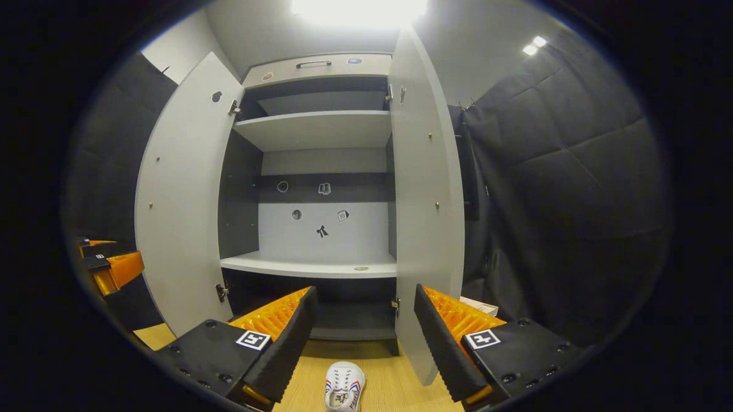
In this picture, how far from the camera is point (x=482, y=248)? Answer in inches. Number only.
37.8
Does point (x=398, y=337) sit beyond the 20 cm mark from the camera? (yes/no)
yes
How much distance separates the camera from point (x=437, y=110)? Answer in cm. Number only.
19.4
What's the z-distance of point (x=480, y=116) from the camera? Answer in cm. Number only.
93.5
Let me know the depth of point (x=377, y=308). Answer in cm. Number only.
54.8
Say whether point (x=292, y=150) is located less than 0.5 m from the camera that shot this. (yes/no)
no
